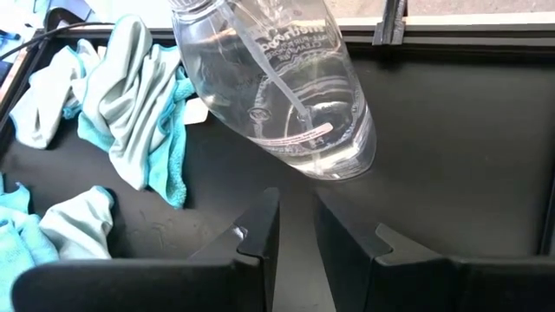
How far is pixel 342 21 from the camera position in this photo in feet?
0.979

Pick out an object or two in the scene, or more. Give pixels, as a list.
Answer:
- clear spray bottle (277, 82)

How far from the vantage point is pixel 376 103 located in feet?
0.879

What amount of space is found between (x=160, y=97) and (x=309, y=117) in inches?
10.85

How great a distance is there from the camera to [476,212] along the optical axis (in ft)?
0.687

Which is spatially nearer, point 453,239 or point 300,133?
point 300,133

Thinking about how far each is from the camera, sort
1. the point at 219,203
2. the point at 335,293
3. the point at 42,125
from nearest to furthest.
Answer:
1. the point at 335,293
2. the point at 219,203
3. the point at 42,125

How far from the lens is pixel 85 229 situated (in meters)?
0.360

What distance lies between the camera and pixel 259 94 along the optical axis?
5.30 inches

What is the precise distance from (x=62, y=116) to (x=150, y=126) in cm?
30.0

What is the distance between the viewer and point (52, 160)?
496 mm

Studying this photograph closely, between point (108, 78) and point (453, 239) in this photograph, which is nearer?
point (453, 239)

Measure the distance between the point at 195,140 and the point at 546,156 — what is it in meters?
0.335

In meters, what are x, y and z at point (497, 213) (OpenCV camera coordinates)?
(0.161, 0.043, 0.203)

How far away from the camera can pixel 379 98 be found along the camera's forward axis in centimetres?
26.8

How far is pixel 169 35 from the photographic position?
0.424m

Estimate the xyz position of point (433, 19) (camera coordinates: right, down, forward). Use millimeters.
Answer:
(143, -123, 254)

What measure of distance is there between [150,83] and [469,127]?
0.354 m
